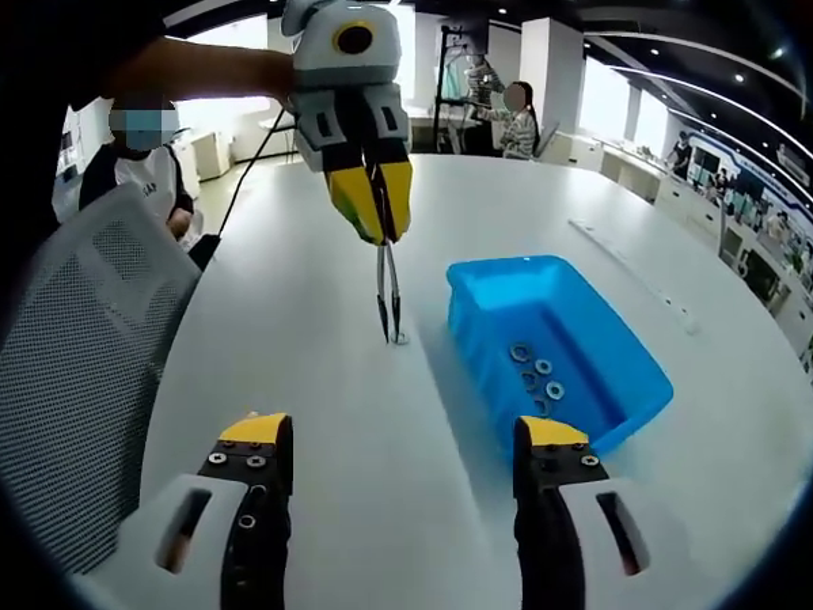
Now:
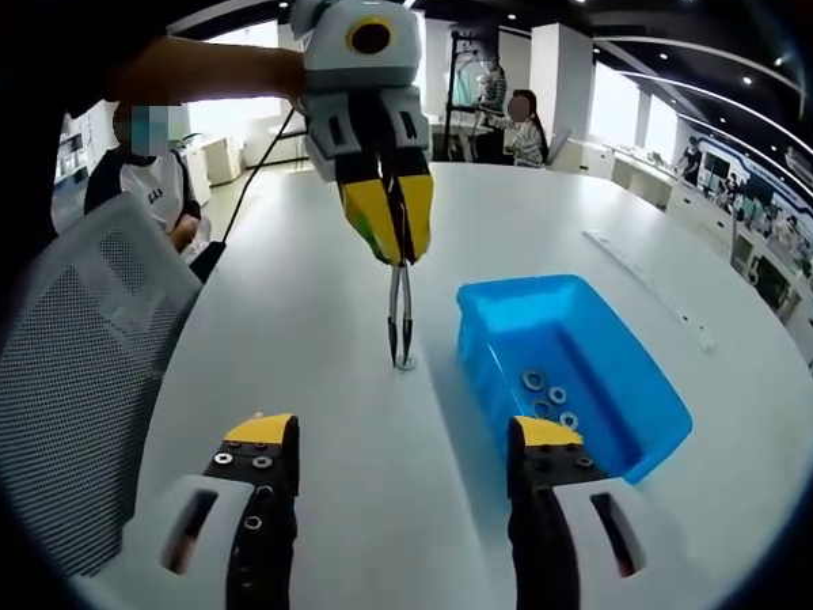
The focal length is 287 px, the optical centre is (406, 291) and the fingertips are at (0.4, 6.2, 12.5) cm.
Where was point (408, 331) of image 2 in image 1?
[397, 307]
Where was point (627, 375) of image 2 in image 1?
[609, 347]
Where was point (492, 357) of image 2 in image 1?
[481, 332]
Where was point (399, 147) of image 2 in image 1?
[381, 138]
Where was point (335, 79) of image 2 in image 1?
[322, 78]
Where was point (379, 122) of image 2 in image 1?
[362, 117]
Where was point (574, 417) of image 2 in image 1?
[560, 387]
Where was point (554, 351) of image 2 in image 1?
[539, 326]
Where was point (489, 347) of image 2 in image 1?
[478, 322]
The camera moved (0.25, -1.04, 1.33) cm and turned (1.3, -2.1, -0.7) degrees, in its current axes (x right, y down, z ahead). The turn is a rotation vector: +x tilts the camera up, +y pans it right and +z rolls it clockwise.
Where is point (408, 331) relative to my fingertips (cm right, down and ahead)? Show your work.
In image 1: (397, 307)
Lens distortion: small
Without the rotation = (397, 307) rotated by (-1.3, 2.1, 0.7) degrees = (407, 313)
Disparity in y = 313 − 331 = -18 px
Pixels from centre = 313 − 291 = 22 px
Depth = (focal length × move down − pixels from centre × move ahead) ÷ disparity = (287 × (-1.04) − 22 × 1.33) ÷ (-18) = (-298.48 − 29.26) ÷ (-18) = -327.74 ÷ (-18) = 18.2 cm
Right of the camera = (x − centre x) × depth ÷ focal length = (408 − 406) × 18.2 ÷ 287 = 0.1 cm
Down from the camera = (y − centre y) × depth ÷ focal length = (331 − 291) × 18.2 ÷ 287 = 2.5 cm
From the fingertips = (right, down, depth) − fingertips = (0.1, 2.5, 18.2) − (0.4, 6.2, 12.5) = (-0.3, -3.7, 5.7) cm
Between the fingers? no
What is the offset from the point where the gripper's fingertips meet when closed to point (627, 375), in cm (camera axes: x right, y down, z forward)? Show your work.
In image 1: (609, 347)
Lens distortion: too large to triangulate
Depth by eye ≈ 16.0 cm
Right of the camera ≈ 16.4 cm
Down from the camera ≈ 6.3 cm
From the fingertips = (right, down, depth) − fingertips = (16.4, 6.3, 16.0) − (0.4, 6.2, 12.5) = (16.0, 0.1, 3.5) cm
Between the fingers? no
